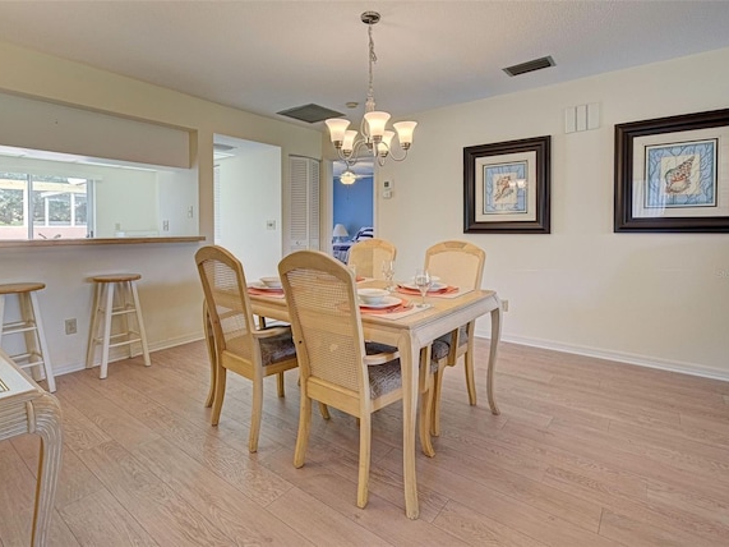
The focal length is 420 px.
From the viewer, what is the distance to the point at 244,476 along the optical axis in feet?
6.04

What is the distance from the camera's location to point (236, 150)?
16.5ft

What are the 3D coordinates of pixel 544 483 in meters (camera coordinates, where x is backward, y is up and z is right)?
(-1.82, -0.90, 0.77)

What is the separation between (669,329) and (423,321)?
261 cm

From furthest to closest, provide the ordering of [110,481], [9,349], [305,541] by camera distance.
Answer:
[9,349] → [110,481] → [305,541]

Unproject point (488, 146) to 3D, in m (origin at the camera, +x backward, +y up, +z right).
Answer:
(-3.97, 1.19, 1.15)

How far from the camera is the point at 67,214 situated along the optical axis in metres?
5.31

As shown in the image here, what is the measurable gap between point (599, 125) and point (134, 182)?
5379 millimetres

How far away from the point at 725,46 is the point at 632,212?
120 cm

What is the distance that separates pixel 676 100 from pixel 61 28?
4.17 m

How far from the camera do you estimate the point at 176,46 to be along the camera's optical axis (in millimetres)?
2784

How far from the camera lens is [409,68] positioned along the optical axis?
10.5 feet

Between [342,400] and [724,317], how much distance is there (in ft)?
9.78

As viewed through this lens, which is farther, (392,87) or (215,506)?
(392,87)

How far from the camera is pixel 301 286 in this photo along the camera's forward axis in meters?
1.70

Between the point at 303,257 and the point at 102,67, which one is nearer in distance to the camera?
the point at 303,257

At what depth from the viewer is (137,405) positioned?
2.55 metres

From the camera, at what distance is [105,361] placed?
304 cm

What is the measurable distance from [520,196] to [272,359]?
2803 mm

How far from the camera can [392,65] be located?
3.15 m

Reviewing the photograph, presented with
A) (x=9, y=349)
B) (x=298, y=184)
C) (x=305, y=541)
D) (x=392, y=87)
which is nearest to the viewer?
(x=305, y=541)

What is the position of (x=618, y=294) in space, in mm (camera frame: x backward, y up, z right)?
(-3451, -170, 2048)

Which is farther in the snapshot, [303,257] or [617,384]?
[617,384]
